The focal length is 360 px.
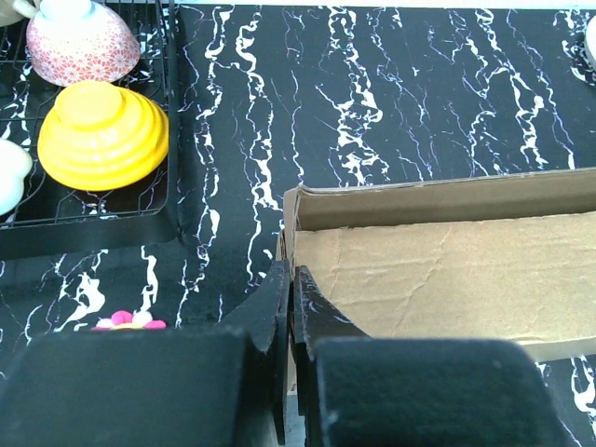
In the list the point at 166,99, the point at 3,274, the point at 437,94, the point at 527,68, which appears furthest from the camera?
the point at 527,68

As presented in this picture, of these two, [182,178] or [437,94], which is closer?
[182,178]

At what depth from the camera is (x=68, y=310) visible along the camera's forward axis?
1.028 ft

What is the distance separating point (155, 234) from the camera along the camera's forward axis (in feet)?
1.000

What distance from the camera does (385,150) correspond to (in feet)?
1.334

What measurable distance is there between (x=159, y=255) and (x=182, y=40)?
0.297 meters

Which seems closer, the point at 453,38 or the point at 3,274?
the point at 3,274

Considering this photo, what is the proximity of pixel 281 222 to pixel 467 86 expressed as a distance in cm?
30.6

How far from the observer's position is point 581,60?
0.493 metres

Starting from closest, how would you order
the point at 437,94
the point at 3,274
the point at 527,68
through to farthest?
the point at 3,274 → the point at 437,94 → the point at 527,68

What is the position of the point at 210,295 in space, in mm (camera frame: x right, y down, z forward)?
(-79, 62, 326)

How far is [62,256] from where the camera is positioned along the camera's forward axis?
1.095ft

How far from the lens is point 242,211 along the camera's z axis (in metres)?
0.364

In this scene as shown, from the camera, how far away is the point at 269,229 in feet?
1.172

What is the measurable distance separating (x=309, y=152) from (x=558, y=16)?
0.454 meters

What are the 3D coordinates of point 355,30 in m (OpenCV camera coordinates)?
(0.077, -0.269, 0.493)

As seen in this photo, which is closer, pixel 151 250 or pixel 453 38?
pixel 151 250

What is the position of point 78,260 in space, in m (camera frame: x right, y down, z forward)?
(-0.204, 0.031, 0.333)

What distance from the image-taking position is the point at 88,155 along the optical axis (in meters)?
0.318

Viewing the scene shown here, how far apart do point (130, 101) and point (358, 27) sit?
1.070ft

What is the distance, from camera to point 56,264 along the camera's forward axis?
330mm

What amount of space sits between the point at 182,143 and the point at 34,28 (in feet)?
0.607

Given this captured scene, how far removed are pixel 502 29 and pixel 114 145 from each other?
53.6 centimetres
